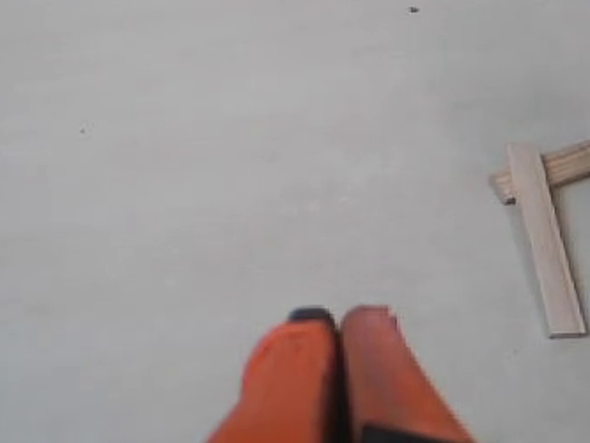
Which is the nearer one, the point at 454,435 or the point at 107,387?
the point at 454,435

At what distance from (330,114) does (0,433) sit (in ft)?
0.775

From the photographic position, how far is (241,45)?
1.727 feet

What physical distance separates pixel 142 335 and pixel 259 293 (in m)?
0.059

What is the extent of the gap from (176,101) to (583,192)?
235 mm

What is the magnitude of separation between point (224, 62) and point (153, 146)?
7.5 centimetres

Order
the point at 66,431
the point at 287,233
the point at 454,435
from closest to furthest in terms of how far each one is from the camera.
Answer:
1. the point at 454,435
2. the point at 66,431
3. the point at 287,233

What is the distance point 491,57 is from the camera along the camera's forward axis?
0.534 metres

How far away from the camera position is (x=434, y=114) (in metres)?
0.505

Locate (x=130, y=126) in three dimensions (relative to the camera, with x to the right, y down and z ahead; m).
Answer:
(-0.091, -0.053, 0.485)

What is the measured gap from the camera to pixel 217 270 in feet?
1.441

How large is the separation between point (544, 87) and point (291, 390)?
0.467 metres

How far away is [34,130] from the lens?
1.572ft

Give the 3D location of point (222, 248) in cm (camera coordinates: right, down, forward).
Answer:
(-3.7, 1.4, 44.6)

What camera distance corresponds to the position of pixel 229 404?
1.319 feet

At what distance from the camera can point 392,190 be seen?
1.551 feet

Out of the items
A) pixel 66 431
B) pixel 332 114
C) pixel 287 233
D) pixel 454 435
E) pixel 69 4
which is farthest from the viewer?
pixel 69 4

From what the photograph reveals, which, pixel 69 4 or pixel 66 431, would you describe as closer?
pixel 66 431

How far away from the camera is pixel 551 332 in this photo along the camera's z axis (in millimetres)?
427

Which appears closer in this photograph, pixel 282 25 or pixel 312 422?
pixel 312 422

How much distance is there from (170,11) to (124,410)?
254 millimetres

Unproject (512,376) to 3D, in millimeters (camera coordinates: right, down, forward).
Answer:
(103, 73, 417)

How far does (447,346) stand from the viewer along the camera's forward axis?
1.390 ft
